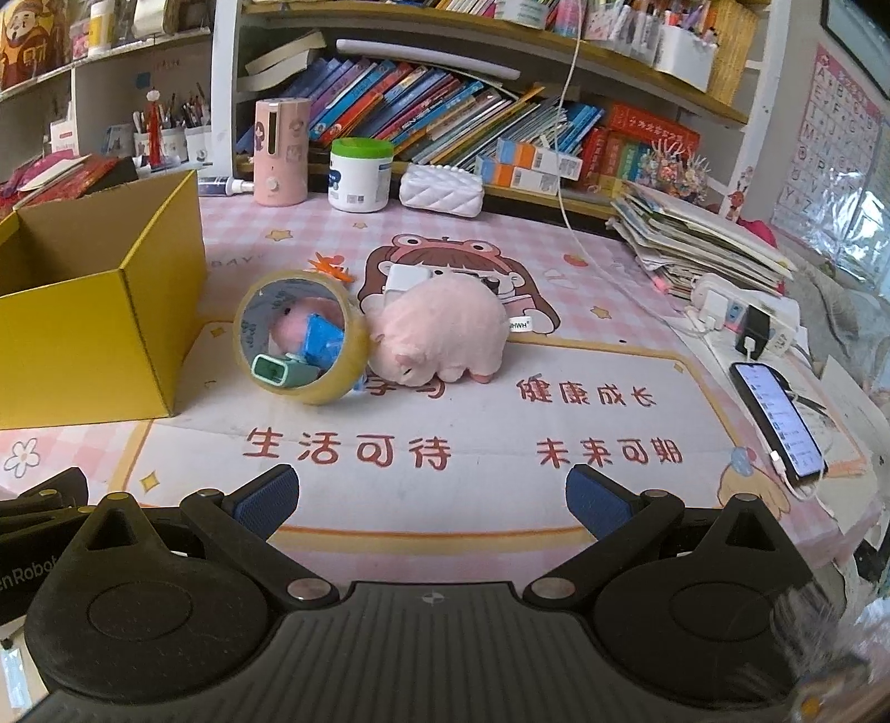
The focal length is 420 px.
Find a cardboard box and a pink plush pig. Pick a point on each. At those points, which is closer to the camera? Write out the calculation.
Cardboard box: at (103, 275), depth: about 17.0 cm
Pink plush pig: at (446, 327), depth: about 27.8 cm
Comparison: 17.0 < 27.8
Closer: cardboard box
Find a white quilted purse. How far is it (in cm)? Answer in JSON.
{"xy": [443, 189], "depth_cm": 55.9}
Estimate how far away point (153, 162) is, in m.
0.545
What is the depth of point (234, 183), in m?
0.564
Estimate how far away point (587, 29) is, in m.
0.476
